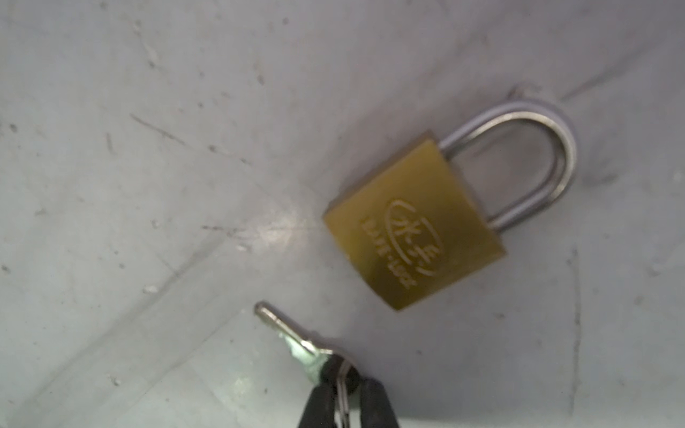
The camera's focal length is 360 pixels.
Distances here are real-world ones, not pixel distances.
**Question:** Distance, pixel 518,110 to pixel 220,33? Tell me briefly.
**Answer:** About 5.5 cm, straight-line.

**Question:** Checking: how far is pixel 518,110 from my camera right now? Answer in a sentence.
**Answer:** The depth is 5.9 cm.

**Question:** What's the as-the-crow-flies distance from pixel 299,166 to pixel 491,317? Tell me briefly.
**Answer:** Looks like 5.2 cm.

**Question:** Tell me the distance between the camera and pixel 336,149. Answer in a sentence.
**Answer:** Its depth is about 7.1 cm.

**Question:** distance camera pixel 299,166
Tell me briefly.
**Answer:** 7.4 cm, roughly.

**Question:** What's the as-the-crow-flies distance from pixel 336,149 to pixel 25,82? Tell me briefly.
**Answer:** approx 7.0 cm

**Question:** depth from camera for pixel 220,33
Tell me briefly.
**Answer:** 6.5 cm.

